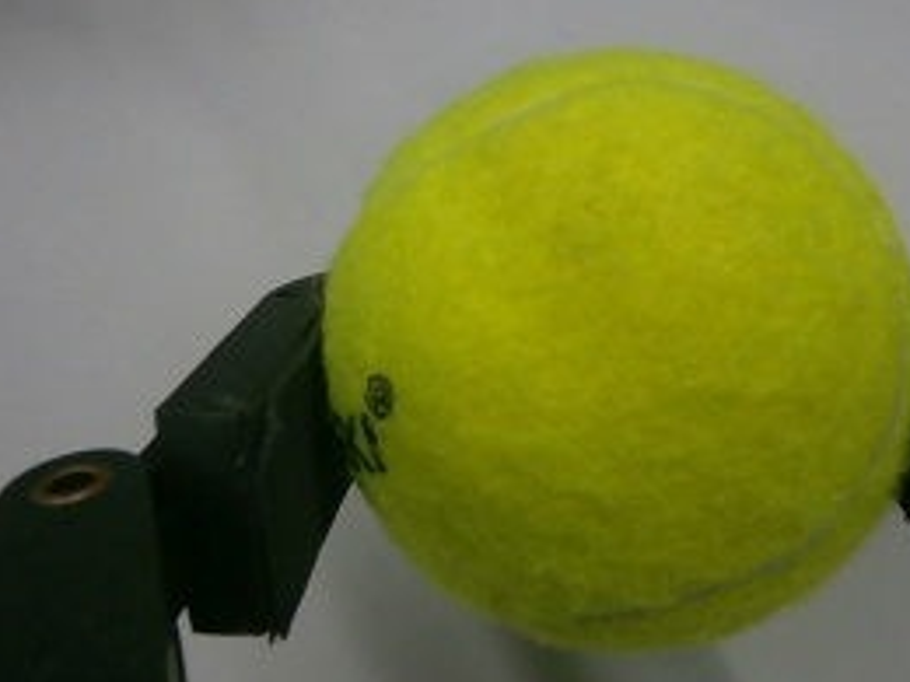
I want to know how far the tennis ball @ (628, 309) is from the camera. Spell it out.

six centimetres

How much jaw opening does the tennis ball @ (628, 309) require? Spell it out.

six centimetres

